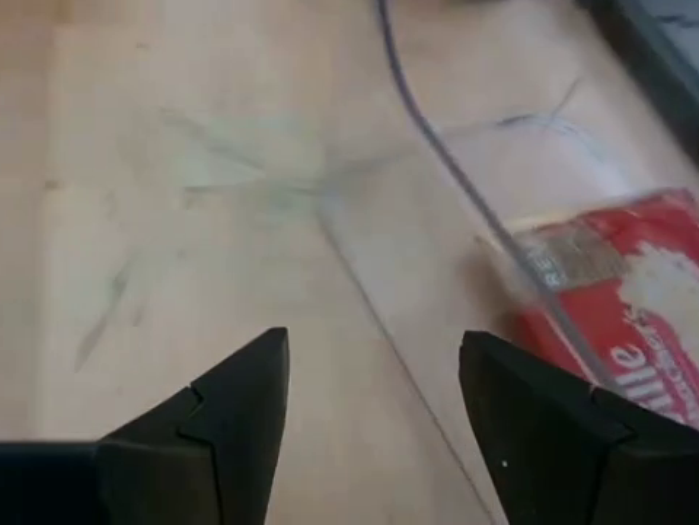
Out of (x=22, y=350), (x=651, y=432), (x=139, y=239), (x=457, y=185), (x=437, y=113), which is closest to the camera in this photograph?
(x=651, y=432)

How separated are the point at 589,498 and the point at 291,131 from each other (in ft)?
0.575

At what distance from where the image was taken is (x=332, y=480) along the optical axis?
0.136 m

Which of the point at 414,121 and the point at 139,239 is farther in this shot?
the point at 414,121

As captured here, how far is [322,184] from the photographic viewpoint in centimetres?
19.2

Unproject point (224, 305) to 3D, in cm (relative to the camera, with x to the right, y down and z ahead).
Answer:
(-4.2, 1.4, 15.6)

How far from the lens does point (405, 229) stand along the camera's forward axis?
0.617 feet

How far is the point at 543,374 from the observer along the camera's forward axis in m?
0.081

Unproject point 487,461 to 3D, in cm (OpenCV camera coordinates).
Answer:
(2.7, 3.9, 9.3)

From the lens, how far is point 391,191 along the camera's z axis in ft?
0.648

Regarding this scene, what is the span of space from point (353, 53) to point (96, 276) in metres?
0.167

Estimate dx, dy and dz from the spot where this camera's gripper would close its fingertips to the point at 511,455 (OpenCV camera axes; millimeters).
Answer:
(24, 14, -27)

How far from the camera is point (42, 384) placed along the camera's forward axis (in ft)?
0.430

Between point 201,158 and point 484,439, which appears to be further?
point 201,158

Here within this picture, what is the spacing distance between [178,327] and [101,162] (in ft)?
0.248

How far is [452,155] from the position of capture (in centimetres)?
21.7

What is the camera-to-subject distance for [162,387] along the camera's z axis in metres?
0.138

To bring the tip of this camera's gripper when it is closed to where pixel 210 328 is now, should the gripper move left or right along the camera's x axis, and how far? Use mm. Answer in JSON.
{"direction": "left", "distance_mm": 50}

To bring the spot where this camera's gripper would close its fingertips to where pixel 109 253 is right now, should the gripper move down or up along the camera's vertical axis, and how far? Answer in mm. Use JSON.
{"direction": "up", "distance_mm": 22}

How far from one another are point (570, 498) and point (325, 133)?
0.172 metres

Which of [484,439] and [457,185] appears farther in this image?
[457,185]

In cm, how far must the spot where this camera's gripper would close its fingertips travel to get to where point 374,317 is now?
5.6

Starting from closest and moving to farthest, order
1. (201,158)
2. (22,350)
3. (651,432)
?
(651,432) < (22,350) < (201,158)

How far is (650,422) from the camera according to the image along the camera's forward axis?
0.065m

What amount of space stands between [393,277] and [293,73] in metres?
0.115

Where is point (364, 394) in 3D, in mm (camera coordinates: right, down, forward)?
(5, 42, 151)

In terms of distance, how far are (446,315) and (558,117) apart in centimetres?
14.1
